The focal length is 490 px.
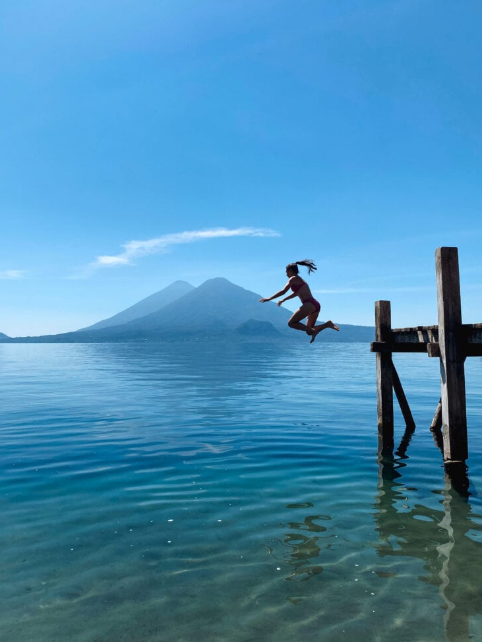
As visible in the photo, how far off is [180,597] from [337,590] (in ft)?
6.18

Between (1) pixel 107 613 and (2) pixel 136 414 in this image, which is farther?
(2) pixel 136 414

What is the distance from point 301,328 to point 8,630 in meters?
9.32

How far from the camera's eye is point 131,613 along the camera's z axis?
5526mm

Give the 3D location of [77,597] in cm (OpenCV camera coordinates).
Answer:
(-193, 328, 586)

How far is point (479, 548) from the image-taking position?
7318 millimetres

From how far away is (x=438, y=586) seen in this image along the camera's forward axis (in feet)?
20.1

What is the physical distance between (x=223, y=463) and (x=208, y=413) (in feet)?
27.9

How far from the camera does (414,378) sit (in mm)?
39256

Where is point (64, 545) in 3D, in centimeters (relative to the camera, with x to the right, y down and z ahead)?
(-263, 335, 736)

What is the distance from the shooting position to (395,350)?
15.5m

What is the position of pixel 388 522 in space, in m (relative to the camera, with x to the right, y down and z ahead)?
(2.47, 3.40, 8.35)

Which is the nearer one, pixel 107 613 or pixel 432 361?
pixel 107 613

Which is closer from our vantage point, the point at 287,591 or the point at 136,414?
the point at 287,591

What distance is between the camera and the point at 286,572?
6437 mm

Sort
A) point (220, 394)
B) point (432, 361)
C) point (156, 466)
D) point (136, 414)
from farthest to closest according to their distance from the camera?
point (432, 361) → point (220, 394) → point (136, 414) → point (156, 466)

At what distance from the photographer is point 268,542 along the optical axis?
7389mm

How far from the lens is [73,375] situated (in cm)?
4259

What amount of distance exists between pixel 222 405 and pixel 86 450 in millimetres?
10263

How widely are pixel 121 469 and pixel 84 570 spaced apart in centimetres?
525

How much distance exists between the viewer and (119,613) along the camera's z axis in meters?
5.53

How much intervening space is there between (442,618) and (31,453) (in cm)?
1123

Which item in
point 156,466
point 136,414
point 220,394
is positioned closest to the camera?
point 156,466
